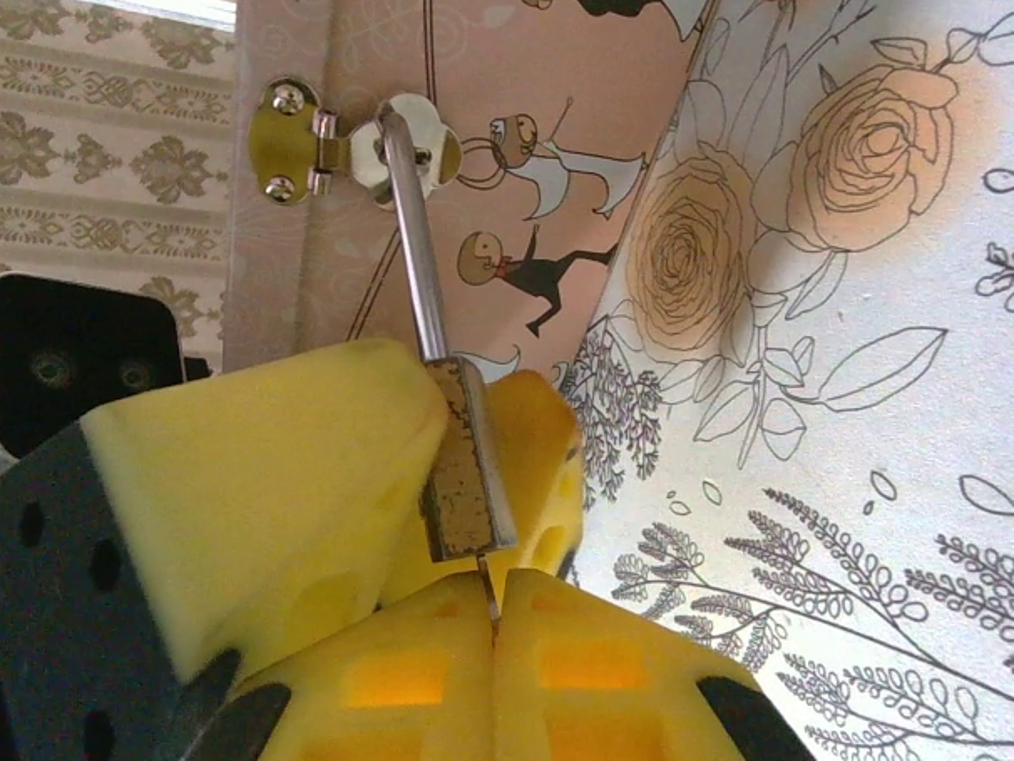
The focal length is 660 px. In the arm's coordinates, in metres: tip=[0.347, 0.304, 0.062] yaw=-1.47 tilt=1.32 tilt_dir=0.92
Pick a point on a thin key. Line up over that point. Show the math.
Thin key: at (489, 591)
Spot straight below the gripper: (491, 607)
Gap right in the image ~ 0.010 m
Gap up in the image ~ 0.003 m
Image right, in the arm's axes = (cos(yaw), sin(yaw)) = (cos(-1.47), sin(-1.47)) = (0.101, -0.995)
Image up, in the arm's axes = (-sin(yaw), cos(yaw)) = (0.995, 0.101)
Move = gap right * image right + gap up * image up = 0.010 * (0.101, -0.995) + 0.003 * (0.995, 0.101) = (0.004, -0.010) m
New position = tip + move = (0.347, 0.304) + (0.004, -0.010) = (0.351, 0.294) m
Distance to move = sqrt(0.004**2 + (-0.010)**2) = 0.011 m
Lined up before moving (within 0.02 m)? 0.011 < 0.02, so yes
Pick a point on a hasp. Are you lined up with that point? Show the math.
Hasp: at (417, 121)
Spot straight below the gripper: (491, 607)
Gap right in the image ~ -0.005 m
Gap up in the image ~ 0.083 m
Image right, in the arm's axes = (cos(yaw), sin(yaw)) = (cos(-1.47), sin(-1.47)) = (0.101, -0.995)
Image up, in the arm's axes = (-sin(yaw), cos(yaw)) = (0.995, 0.101)
Move = gap right * image right + gap up * image up = -0.005 * (0.101, -0.995) + 0.083 * (0.995, 0.101) = (0.082, 0.013) m
New position = tip + move = (0.347, 0.304) + (0.082, 0.013) = (0.429, 0.317) m
Distance to move = sqrt(0.082**2 + 0.013**2) = 0.083 m
Lined up (within 0.02 m)? 0.083 >= 0.02, so no
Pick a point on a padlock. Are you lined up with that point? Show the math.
Padlock: at (467, 460)
Spot straight below the gripper: (491, 607)
Gap right in the image ~ 0.010 m, ignoring height (the point only appears left of the landing spot because of the viewpoint)
Gap up in the image ~ 0.020 m
Image right, in the arm's axes = (cos(yaw), sin(yaw)) = (cos(-1.47), sin(-1.47)) = (0.101, -0.995)
Image up, in the arm's axes = (-sin(yaw), cos(yaw)) = (0.995, 0.101)
Move = gap right * image right + gap up * image up = 0.010 * (0.101, -0.995) + 0.020 * (0.995, 0.101) = (0.021, -0.008) m
New position = tip + move = (0.347, 0.304) + (0.021, -0.008) = (0.368, 0.296) m
Distance to move = sqrt(0.021**2 + (-0.008)**2) = 0.022 m
Lined up (within 0.02 m)? 0.022 >= 0.02, so no
